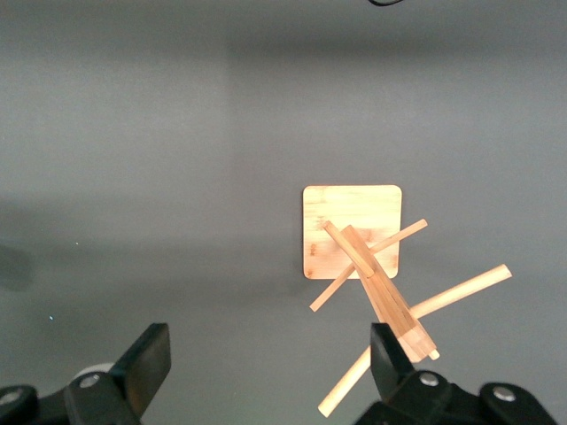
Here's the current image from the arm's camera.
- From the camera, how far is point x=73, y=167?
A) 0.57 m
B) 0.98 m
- A) 0.57 m
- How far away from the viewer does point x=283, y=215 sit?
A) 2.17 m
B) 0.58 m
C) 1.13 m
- B) 0.58 m
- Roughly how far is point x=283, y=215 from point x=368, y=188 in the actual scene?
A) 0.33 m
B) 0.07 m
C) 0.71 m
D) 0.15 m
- D) 0.15 m
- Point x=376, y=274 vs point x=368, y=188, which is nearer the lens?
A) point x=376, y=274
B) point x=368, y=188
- A) point x=376, y=274
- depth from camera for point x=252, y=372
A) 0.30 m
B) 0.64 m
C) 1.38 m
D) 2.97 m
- B) 0.64 m
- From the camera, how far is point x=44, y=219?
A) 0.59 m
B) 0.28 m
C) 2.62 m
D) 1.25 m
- A) 0.59 m
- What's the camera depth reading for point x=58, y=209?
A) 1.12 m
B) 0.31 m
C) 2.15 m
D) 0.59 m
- D) 0.59 m
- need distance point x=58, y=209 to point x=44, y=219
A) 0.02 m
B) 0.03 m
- B) 0.03 m
